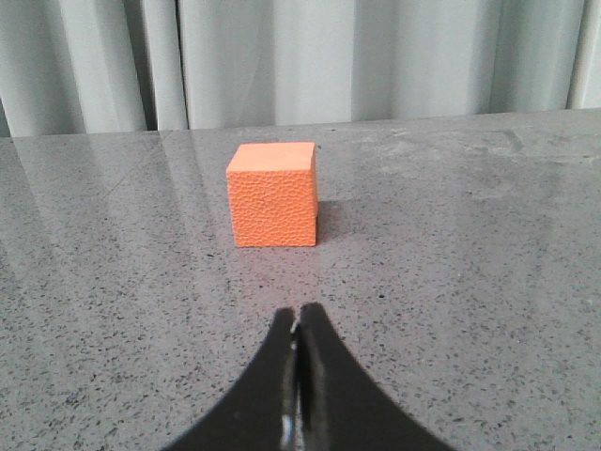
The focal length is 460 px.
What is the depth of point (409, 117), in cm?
66.3
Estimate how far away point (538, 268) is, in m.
0.295
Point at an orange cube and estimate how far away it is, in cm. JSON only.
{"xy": [272, 194], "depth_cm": 31.9}
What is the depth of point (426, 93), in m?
0.649
